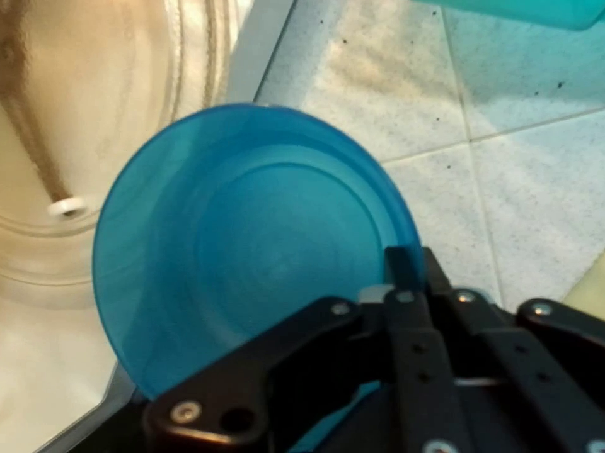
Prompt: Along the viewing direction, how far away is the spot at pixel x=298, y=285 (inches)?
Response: around 7.3 inches

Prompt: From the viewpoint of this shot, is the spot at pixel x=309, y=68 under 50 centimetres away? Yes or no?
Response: yes

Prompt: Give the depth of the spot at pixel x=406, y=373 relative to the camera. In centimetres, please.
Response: around 8.8 centimetres

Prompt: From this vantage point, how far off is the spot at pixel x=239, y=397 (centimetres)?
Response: around 9.0 centimetres

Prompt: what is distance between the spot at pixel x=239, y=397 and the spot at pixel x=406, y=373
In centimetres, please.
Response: around 3.2 centimetres

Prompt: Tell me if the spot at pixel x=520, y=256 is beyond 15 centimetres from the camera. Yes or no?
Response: yes

